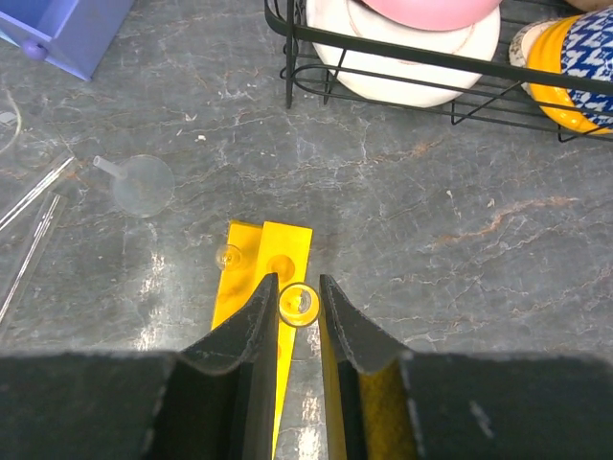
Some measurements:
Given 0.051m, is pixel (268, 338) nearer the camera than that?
No

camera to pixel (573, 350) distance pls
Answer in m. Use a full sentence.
From the viewpoint of this photo, pixel (573, 350) is 0.395m away.

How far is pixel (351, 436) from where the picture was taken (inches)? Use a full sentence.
Pixel (351, 436) is at a depth of 2.4in.

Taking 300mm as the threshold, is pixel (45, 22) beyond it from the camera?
Yes

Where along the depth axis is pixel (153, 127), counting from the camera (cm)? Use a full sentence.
Along the camera's viewing axis, pixel (153, 127) is 38.2cm out.

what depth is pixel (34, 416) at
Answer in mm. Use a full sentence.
Looking through the camera, pixel (34, 416) is about 31mm away.

